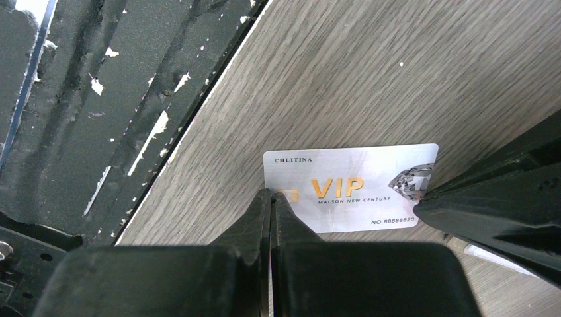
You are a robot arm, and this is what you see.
Looking at the gripper, is the white VIP card off to its left or its right?
Right.
Tell me how far into the scene the white VIP card sits, measured from the camera. A rough figure will do.
15 centimeters.
